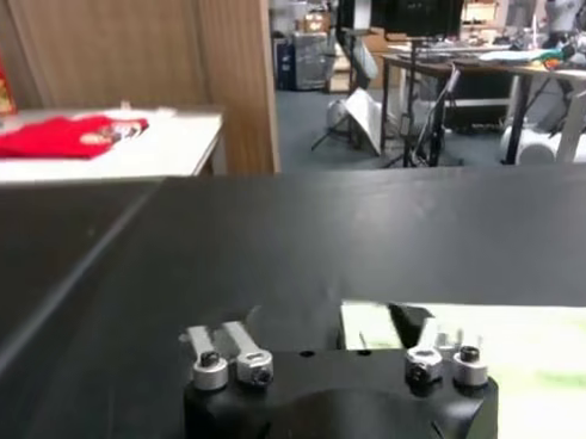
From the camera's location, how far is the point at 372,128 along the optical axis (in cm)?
323.0

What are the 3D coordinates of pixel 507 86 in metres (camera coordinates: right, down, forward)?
(2.007, -1.240, 3.546)

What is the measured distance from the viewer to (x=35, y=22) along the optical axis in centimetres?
111.3

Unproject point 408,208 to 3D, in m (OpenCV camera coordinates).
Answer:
(0.133, -0.013, 0.445)

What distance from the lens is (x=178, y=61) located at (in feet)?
4.110

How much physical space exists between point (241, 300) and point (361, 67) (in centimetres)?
363.8

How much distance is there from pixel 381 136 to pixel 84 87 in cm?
247.9

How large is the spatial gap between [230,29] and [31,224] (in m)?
0.745

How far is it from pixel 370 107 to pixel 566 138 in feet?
6.258

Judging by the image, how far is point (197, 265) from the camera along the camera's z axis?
0.363 meters

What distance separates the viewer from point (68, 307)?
32.0cm

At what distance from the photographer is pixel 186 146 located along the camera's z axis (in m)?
0.755

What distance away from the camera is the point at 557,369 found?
8.61 inches

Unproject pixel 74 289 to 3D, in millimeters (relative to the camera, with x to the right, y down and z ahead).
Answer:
(-186, 59, 341)

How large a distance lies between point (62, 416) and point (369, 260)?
0.820 feet

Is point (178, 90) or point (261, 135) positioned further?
point (178, 90)

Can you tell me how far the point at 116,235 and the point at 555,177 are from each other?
54.6cm

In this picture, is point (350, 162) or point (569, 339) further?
point (350, 162)

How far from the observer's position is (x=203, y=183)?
21.24 inches

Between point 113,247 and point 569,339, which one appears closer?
point 569,339

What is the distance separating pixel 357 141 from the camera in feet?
11.241

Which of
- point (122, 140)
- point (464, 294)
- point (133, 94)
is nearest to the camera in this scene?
point (464, 294)

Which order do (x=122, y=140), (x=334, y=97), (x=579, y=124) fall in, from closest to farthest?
1. (x=122, y=140)
2. (x=579, y=124)
3. (x=334, y=97)
